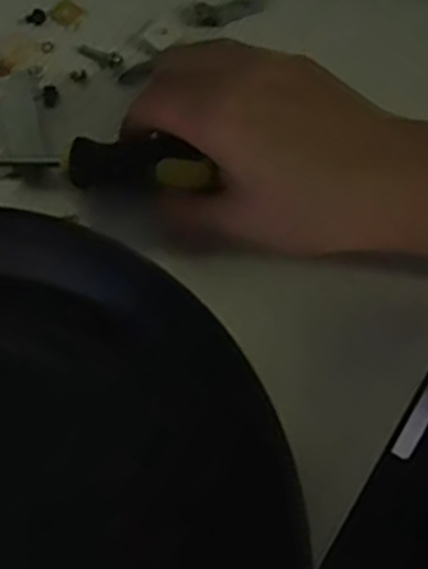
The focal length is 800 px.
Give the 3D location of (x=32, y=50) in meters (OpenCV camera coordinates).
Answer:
(-0.090, -0.116, 0.387)

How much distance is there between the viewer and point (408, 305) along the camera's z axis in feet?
1.195

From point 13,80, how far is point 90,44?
44 millimetres

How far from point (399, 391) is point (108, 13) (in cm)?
23.0

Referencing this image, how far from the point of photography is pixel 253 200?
29.9 centimetres

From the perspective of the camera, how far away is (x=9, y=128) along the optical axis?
36.8 cm

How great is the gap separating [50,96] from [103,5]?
0.058 metres

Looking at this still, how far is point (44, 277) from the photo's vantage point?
32.8 cm

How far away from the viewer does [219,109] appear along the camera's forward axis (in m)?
0.294

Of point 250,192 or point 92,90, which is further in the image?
point 92,90

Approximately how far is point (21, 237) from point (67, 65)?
4.31 inches

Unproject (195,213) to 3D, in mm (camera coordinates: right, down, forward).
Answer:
(-7, -29, 322)

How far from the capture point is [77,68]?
0.384 m

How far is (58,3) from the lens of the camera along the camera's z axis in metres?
0.396

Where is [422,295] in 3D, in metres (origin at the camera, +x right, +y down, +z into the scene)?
(0.091, 0.004, 0.361)

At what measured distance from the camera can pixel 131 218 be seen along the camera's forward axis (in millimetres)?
349

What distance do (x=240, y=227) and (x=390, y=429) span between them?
0.421 ft

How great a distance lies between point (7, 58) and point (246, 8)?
0.123 m

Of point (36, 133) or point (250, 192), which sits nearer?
point (250, 192)

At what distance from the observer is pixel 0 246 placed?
1.064ft

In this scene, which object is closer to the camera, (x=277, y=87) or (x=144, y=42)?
(x=277, y=87)
